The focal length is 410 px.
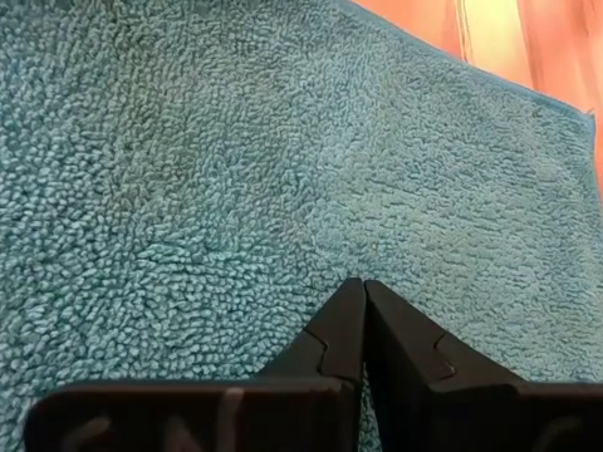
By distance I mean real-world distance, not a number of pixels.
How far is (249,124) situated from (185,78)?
0.76 inches

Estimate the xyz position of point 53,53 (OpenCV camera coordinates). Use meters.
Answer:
(-0.056, -0.039, 0.096)

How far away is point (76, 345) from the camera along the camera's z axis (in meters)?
0.081

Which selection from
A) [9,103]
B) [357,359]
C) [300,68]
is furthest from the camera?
[300,68]

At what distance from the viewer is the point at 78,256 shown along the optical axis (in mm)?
86

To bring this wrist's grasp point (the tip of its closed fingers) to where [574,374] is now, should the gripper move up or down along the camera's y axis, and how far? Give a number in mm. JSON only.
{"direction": "down", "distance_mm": 27}

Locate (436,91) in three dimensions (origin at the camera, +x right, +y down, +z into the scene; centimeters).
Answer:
(4.7, -4.7, 13.8)

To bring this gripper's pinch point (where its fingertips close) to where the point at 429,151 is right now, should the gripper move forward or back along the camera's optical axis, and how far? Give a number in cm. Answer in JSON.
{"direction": "forward", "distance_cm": 2.0}

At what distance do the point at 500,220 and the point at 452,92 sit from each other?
0.159 ft

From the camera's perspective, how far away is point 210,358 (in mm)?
86

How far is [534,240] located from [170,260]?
0.384 feet

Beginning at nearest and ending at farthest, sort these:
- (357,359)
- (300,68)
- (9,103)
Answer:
(357,359)
(9,103)
(300,68)

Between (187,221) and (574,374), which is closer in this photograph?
(187,221)

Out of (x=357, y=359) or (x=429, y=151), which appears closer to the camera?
(x=357, y=359)

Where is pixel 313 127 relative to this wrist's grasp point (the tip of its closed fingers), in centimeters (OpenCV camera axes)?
(-1.5, -4.8, 0.6)

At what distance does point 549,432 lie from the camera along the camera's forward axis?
0.034 metres

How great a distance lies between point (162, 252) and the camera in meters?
0.091

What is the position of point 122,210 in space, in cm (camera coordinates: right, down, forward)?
(-3.9, -0.3, 9.2)

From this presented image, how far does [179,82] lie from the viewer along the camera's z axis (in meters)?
0.104

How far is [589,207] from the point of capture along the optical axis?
5.94 inches

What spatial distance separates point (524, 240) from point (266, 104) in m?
0.095

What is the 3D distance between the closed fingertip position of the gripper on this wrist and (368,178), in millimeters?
34

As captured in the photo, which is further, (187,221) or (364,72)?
(364,72)

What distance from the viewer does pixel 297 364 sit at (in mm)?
62

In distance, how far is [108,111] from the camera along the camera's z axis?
0.096 meters

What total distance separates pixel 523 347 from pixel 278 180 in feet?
0.291

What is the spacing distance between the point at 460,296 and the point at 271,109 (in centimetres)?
7.5
